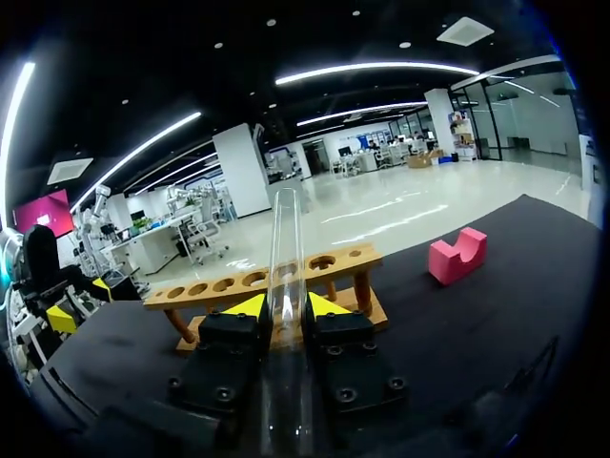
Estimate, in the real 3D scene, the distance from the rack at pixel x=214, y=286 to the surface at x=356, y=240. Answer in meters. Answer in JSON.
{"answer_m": 2.2}
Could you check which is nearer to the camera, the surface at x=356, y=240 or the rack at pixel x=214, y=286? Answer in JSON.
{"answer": "rack at pixel x=214, y=286"}
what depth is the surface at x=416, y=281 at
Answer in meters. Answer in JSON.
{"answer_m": 0.2}
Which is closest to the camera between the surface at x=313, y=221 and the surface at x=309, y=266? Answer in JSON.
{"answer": "surface at x=309, y=266"}
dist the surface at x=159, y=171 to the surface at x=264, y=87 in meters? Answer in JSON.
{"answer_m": 3.8}
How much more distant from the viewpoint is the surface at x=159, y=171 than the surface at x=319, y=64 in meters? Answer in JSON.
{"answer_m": 2.1}
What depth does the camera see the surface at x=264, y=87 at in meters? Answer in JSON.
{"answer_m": 3.1}
